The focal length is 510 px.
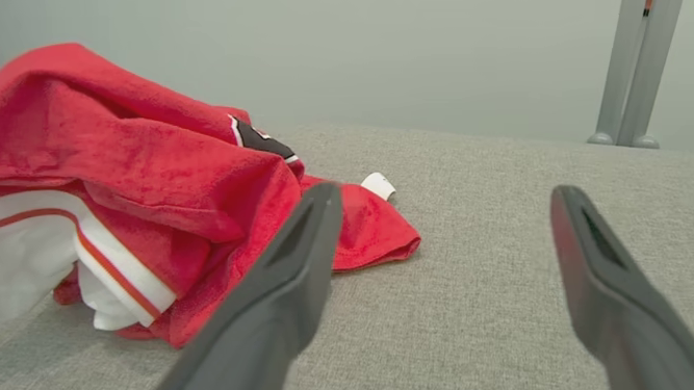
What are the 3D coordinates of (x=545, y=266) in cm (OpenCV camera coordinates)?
(11.5, 4.2, 28.1)

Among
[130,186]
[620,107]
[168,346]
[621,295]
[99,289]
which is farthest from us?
[620,107]

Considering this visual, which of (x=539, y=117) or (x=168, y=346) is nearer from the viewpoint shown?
(x=168, y=346)

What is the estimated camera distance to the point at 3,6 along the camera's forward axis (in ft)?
2.74

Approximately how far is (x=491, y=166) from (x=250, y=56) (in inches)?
19.80

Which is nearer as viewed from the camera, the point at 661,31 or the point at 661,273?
the point at 661,273

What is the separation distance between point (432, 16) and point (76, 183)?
0.56 meters

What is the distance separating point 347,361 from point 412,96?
1.855 ft

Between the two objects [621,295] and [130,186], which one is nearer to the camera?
[621,295]

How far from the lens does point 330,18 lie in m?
0.72

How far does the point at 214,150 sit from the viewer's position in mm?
254

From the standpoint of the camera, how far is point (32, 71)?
0.702ft

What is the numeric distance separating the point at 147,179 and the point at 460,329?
0.16 m

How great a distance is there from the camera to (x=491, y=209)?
0.33 m

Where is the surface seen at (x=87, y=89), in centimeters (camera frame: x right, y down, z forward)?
(-10.6, -4.4, 22.8)

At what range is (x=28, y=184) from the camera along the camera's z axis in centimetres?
23.1

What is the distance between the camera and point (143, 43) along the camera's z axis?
81.4 centimetres

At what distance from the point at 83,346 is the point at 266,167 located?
0.13 meters

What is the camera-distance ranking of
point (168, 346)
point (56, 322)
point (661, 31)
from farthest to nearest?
point (661, 31)
point (56, 322)
point (168, 346)

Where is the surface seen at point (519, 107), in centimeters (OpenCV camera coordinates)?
(25.7, -13.0, 72.2)

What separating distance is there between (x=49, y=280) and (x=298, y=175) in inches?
5.20

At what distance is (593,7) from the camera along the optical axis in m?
0.62

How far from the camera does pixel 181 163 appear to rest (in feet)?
0.78
